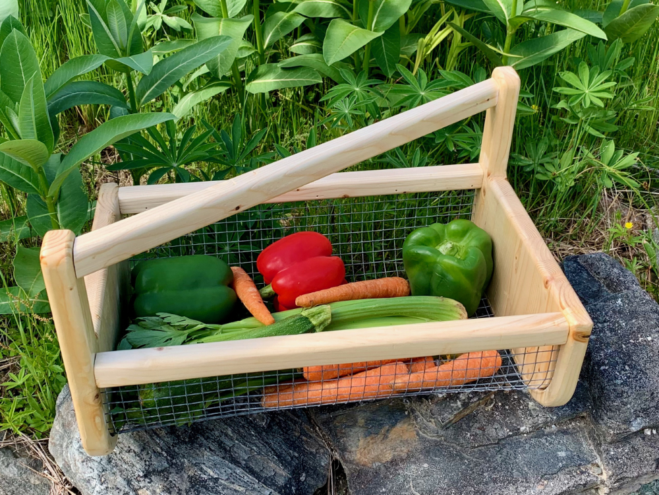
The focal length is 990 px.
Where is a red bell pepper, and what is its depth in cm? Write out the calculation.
Location: (291, 253)
Endpoints: (256, 267), (326, 237)
Apparent size = sqrt((326 - 256)**2 + (267 - 237)**2) = 76 px
Actual size ~ 8.5 cm
Distance = focal length * actual size / apparent size = 990 * 8.5 / 76 = 110.7 cm
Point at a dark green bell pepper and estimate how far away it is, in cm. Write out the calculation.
Location: (184, 288)
Endpoints: (134, 285), (235, 293)
Apparent size = sqrt((235 - 134)**2 + (293 - 285)**2) = 101 px
Actual size ~ 10.8 cm
Distance = focal length * actual size / apparent size = 990 * 10.8 / 101 = 105.9 cm
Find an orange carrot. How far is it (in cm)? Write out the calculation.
Location: (336, 388)
Endpoints: (261, 401), (407, 375)
Apparent size = sqrt((407 - 261)**2 + (401 - 375)**2) = 148 px
Actual size ~ 15.0 cm
Distance = focal length * actual size / apparent size = 990 * 15.0 / 148 = 100.3 cm
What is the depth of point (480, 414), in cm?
105.8
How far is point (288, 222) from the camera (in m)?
1.258
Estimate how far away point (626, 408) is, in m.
1.038
